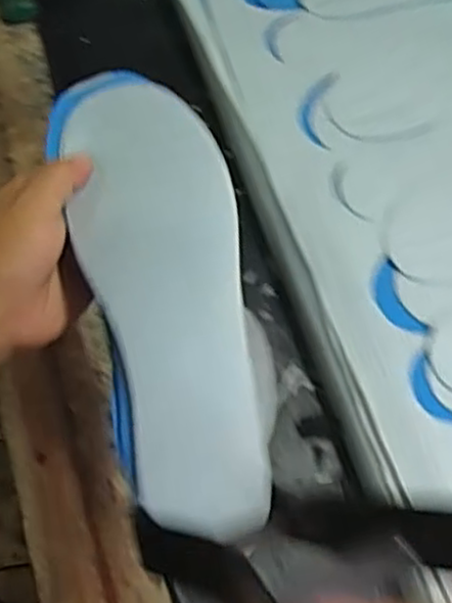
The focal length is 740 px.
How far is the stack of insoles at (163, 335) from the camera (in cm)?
39.4
